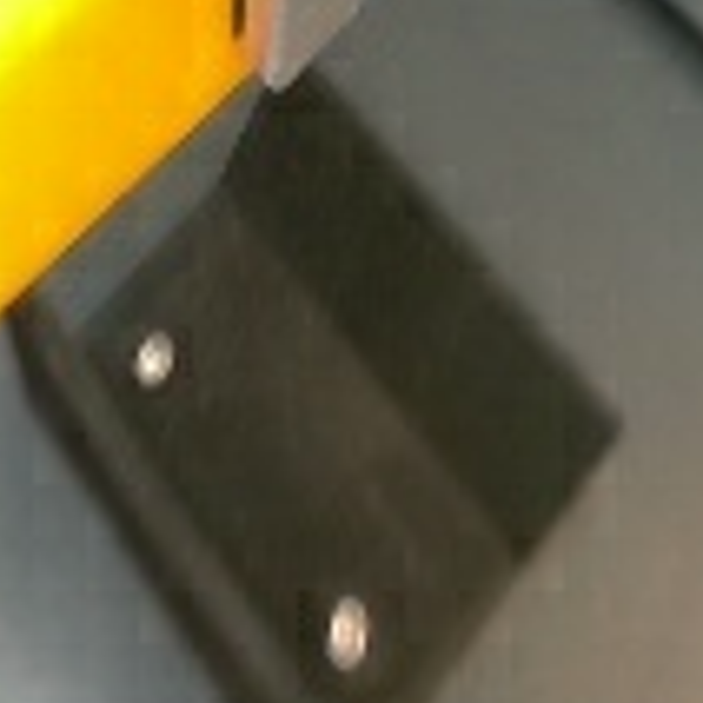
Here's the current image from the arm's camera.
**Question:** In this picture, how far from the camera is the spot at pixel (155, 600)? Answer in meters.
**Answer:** 0.281 m from the camera.

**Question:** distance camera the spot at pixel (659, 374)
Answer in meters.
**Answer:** 0.327 m.

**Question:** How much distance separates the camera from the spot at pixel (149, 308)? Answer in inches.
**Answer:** It's roughly 11.8 in from the lens.

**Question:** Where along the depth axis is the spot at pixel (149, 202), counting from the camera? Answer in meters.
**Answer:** The camera is 0.318 m from the spot at pixel (149, 202).

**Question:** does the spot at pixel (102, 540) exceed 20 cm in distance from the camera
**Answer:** yes

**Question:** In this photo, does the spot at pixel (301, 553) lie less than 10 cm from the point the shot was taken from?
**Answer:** no

